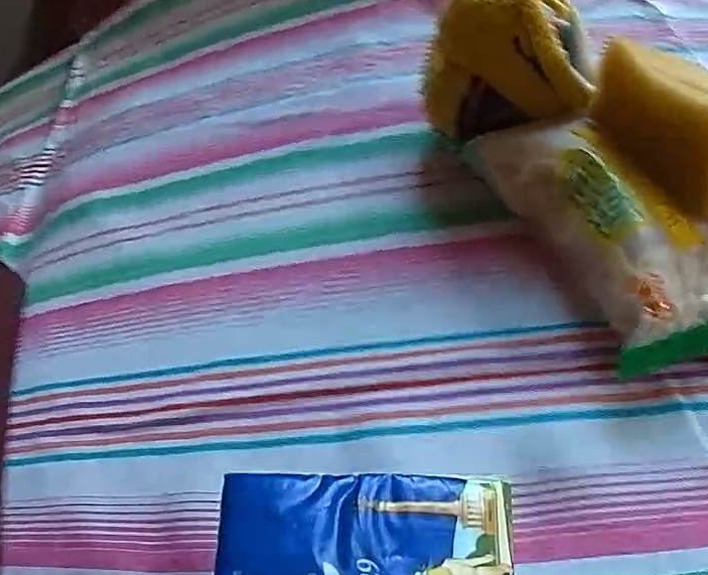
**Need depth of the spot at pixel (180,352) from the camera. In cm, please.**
Around 21.1 centimetres.

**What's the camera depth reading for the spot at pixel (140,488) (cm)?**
Around 18.1 centimetres.

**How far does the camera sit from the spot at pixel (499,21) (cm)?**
Around 19.6 centimetres.

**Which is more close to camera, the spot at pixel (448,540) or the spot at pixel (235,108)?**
The spot at pixel (448,540).

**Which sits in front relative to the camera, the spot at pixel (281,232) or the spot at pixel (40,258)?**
The spot at pixel (281,232).

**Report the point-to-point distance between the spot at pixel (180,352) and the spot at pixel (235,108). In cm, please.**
Around 14.4 centimetres.

